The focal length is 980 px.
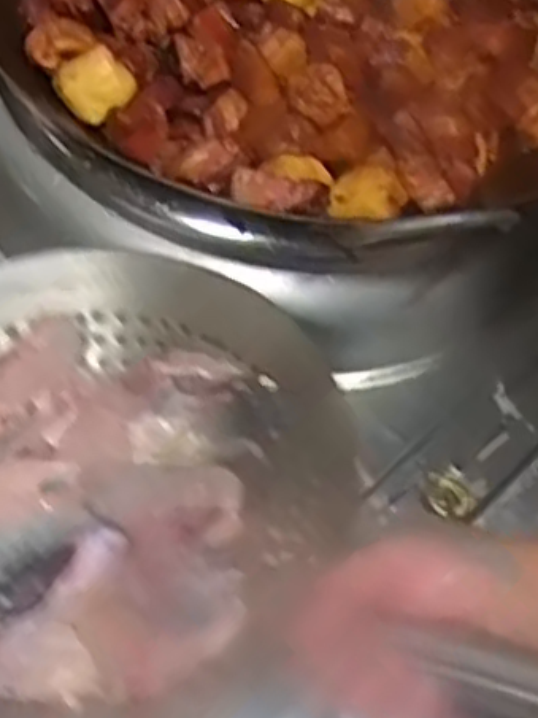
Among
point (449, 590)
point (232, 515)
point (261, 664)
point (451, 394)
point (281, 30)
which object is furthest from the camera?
point (451, 394)

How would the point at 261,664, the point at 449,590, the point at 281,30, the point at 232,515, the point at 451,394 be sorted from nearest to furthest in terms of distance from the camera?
the point at 449,590, the point at 261,664, the point at 232,515, the point at 281,30, the point at 451,394

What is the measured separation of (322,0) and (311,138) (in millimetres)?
111

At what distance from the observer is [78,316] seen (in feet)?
1.983

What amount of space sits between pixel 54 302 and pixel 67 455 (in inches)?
4.50

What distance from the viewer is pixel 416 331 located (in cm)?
67.2

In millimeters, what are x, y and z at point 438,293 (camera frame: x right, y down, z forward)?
(116, -45, 672)

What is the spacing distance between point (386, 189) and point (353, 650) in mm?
247

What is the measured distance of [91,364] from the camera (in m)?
0.608

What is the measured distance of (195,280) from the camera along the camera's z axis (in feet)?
1.933

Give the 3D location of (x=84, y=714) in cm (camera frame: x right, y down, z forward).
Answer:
(-8.7, 16.6, 49.3)

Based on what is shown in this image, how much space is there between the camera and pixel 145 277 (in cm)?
59.9

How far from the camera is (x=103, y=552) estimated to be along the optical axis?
19.37 inches

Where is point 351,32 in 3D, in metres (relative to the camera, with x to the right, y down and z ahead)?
(0.054, -0.212, 0.620)

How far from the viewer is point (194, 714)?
19.45 inches

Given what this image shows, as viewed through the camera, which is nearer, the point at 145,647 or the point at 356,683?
the point at 356,683

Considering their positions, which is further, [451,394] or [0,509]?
[451,394]

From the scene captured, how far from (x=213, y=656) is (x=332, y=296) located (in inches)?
9.58

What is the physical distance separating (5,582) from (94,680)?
0.217 feet

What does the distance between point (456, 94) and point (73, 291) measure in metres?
0.268

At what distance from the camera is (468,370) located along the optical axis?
0.680 m

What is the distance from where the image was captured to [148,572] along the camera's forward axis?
523mm
